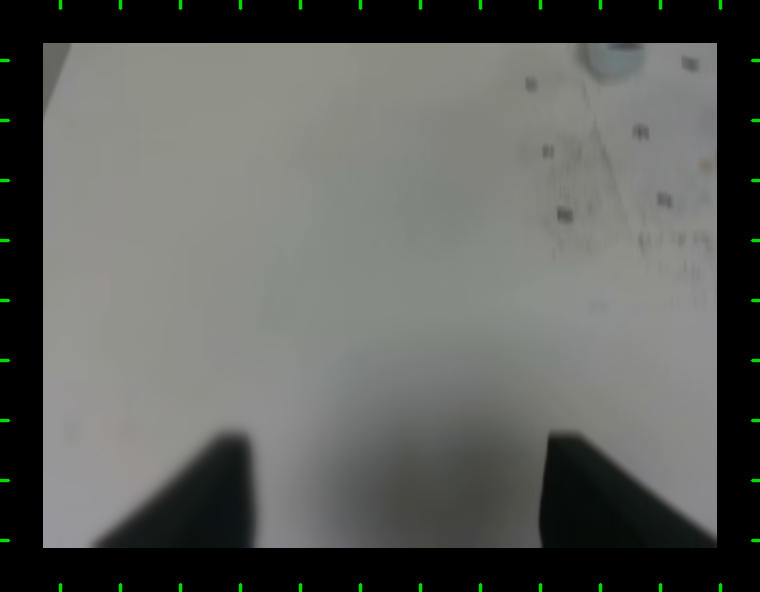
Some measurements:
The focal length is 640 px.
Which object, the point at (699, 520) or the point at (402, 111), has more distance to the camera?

the point at (402, 111)

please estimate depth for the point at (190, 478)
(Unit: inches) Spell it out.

four inches

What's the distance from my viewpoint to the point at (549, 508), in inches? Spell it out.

five inches

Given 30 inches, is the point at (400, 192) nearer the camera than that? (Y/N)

Y

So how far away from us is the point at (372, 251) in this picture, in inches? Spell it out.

seventeen inches

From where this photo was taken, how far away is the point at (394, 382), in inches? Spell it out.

fifteen inches

